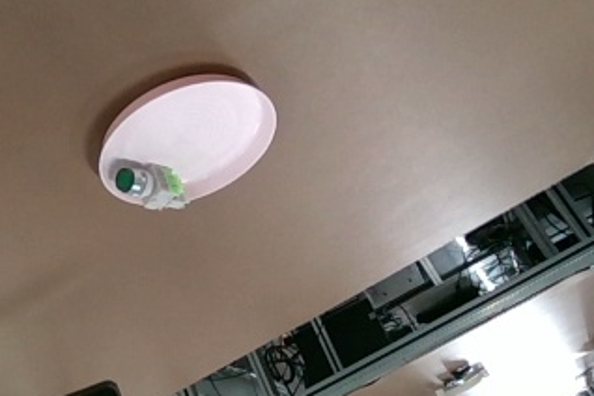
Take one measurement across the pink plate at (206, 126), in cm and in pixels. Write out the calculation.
Physical span ≈ 17.7 cm
Edge pixels: (104, 180), (267, 99)
Span in pixels = √((267 − 104)² + (180 − 99)²) = 182 px
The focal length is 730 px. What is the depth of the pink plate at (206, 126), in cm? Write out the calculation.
Distance = focal length × physical span / span in pixels = 730 × 17.7 / 182 = 71.0 cm
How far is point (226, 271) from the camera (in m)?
1.011
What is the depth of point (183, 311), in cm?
106.5
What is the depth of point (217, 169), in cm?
76.7
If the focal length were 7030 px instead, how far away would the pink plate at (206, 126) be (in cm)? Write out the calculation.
Distance = focal length × physical span / span in pixels = 7030 × 17.7 / 182 = 683.7 cm
